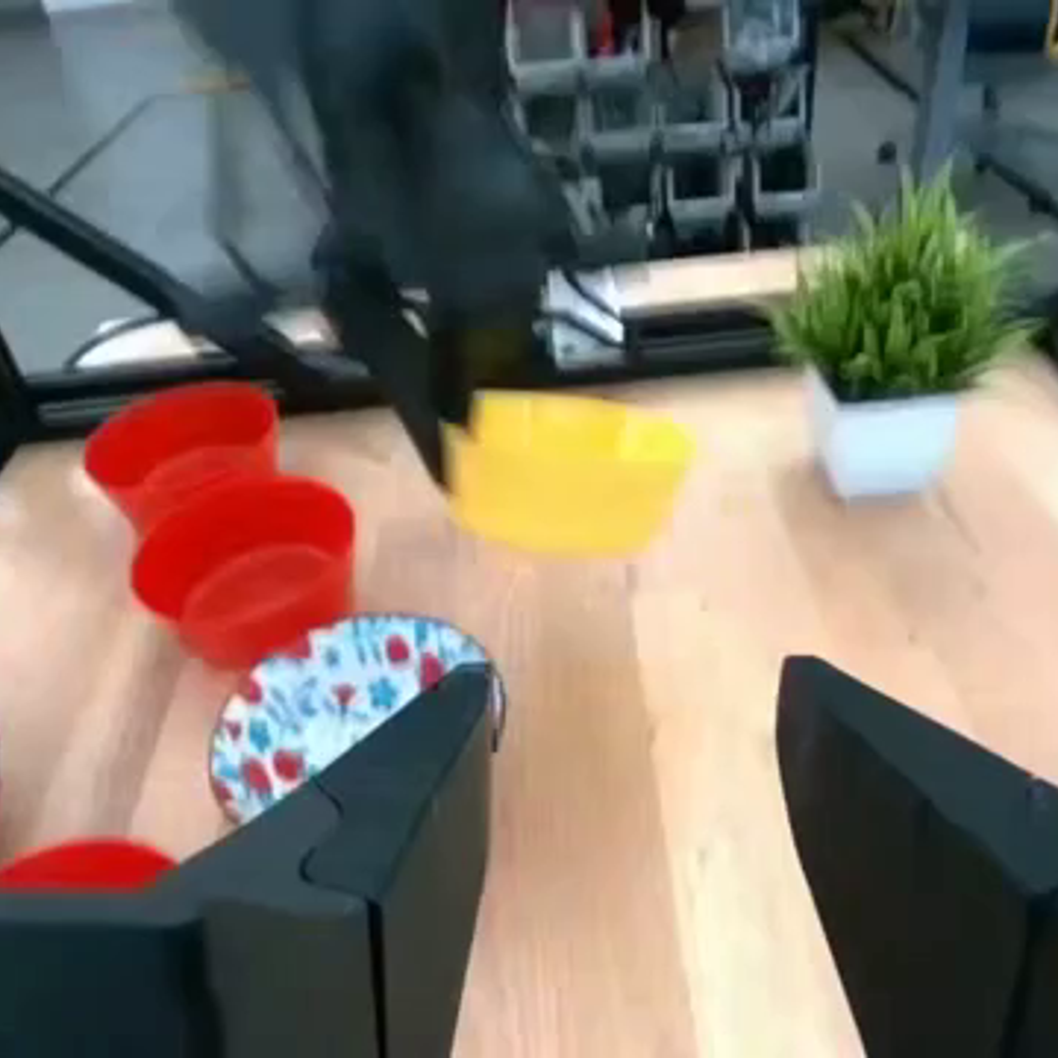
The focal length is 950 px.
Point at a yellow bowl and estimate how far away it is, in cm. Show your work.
Location: (568, 465)
Endpoints: (451, 464), (676, 485)
Size in pixels = √((676 − 451)² + (485 − 464)²) = 226 px
True size ≈ 9.6 cm
Distance = focal length × true size ÷ size in pixels = 950 × 9.6 ÷ 226 = 40.4 cm
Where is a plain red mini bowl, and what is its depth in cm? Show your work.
Location: (189, 439)
Endpoints: (99, 485), (276, 405)
Size in pixels = √((276 − 99)² + (485 − 405)²) = 194 px
True size ≈ 11.7 cm
Distance = focal length × true size ÷ size in pixels = 950 × 11.7 ÷ 194 = 57.3 cm
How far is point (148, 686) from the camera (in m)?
0.48
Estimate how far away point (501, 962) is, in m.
0.35
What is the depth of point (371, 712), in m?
0.43
